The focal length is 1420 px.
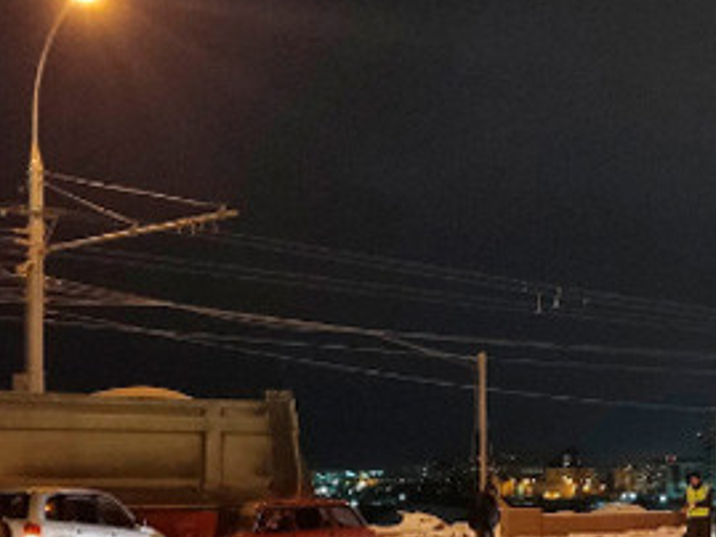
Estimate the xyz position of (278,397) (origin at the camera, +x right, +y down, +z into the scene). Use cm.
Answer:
(-147, 241, 2666)

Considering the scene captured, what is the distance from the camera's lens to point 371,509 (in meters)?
48.0

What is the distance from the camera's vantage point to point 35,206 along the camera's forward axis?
26797 millimetres

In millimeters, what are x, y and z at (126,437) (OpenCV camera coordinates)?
(-3847, 2845, 24185)

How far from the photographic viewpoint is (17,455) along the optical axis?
75.2 feet

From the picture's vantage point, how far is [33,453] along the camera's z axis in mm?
23060

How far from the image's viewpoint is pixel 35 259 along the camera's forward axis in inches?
1043

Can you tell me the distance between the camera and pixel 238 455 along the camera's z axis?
25.8 meters

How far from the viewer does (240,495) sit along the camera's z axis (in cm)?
2562

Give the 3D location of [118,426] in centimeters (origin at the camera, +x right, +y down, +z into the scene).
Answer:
(-396, 266, 2412)

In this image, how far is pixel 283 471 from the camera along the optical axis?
1042 inches

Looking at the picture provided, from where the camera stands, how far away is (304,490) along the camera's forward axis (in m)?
27.2
